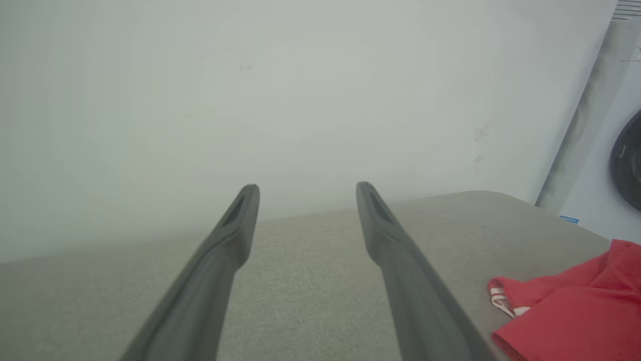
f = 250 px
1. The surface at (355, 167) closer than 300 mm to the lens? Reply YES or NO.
NO
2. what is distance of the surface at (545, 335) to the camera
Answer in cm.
22.8 cm
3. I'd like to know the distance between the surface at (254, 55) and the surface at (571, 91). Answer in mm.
1135 mm
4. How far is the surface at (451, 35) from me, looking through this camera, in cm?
60.2 cm
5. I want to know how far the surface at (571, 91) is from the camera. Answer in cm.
86.4 cm
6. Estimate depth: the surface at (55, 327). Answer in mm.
222 mm
